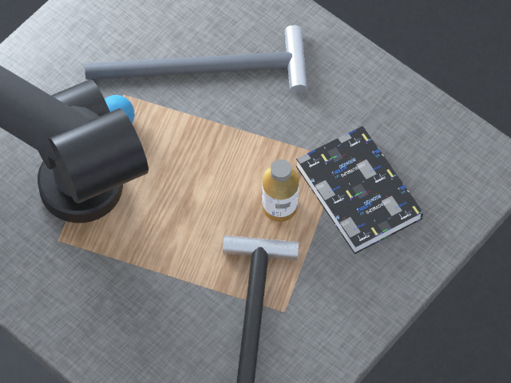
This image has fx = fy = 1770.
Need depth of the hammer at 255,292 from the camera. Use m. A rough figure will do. 2.5
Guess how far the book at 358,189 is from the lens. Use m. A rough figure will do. 2.6
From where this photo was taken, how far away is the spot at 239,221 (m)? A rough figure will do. 2.6
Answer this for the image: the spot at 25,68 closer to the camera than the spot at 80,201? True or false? false
